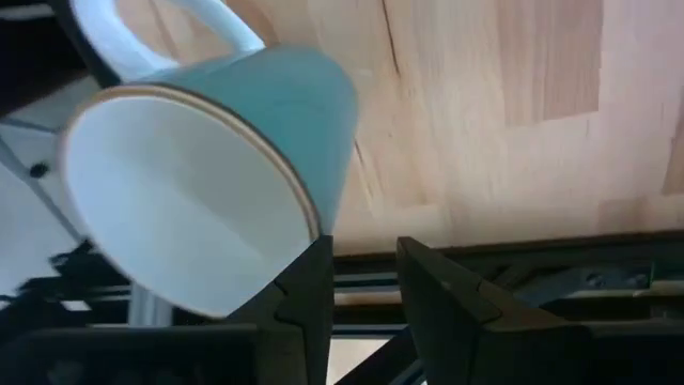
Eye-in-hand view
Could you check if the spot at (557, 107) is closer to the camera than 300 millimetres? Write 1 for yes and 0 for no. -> 1
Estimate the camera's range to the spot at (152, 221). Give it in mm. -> around 127 millimetres
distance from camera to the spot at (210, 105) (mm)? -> around 92 millimetres
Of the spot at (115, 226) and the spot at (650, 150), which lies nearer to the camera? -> the spot at (115, 226)
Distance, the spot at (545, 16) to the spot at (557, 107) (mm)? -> around 46 millimetres
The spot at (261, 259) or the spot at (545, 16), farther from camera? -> the spot at (545, 16)
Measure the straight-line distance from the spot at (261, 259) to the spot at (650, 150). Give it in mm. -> around 207 millimetres
